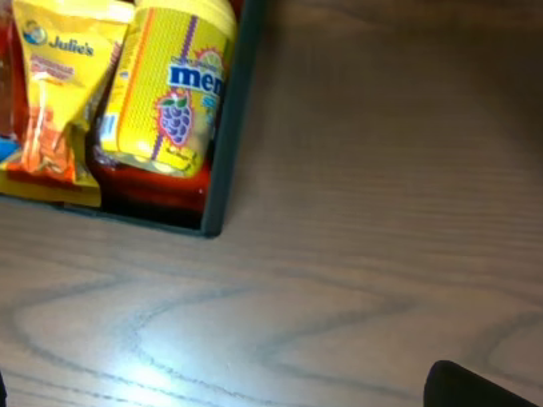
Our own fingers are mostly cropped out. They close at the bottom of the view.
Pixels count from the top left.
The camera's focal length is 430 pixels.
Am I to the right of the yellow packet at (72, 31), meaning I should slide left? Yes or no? yes
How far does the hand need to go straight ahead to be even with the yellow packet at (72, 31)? 192 mm
